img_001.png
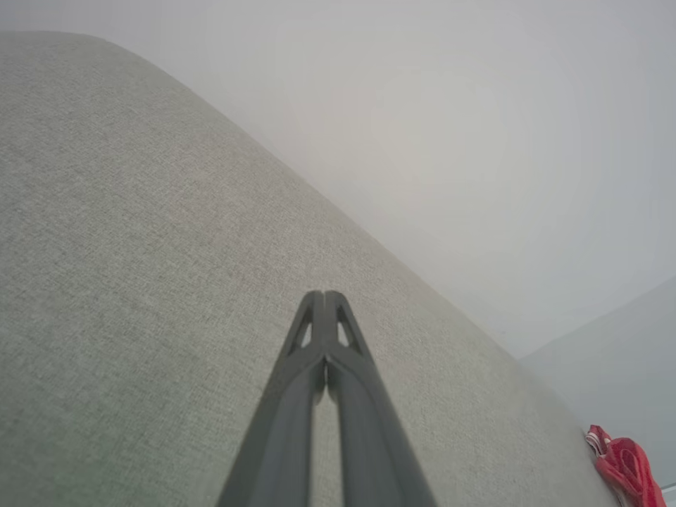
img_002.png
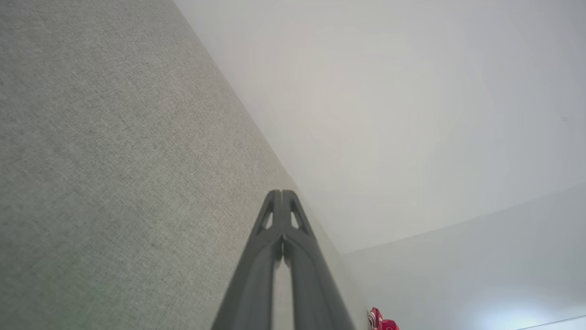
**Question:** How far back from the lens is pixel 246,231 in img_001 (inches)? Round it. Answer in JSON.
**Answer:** {"result_in": 10}

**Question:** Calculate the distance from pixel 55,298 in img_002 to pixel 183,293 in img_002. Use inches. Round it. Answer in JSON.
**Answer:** {"result_in": 3}

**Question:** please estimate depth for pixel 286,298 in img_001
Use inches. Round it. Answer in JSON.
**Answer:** {"result_in": 9}

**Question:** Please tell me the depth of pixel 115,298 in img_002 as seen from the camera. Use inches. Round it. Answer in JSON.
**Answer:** {"result_in": 5}

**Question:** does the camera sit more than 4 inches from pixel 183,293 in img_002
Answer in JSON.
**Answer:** {"result": true}

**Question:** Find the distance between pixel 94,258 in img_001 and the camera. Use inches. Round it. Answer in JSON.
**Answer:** {"result_in": 7}

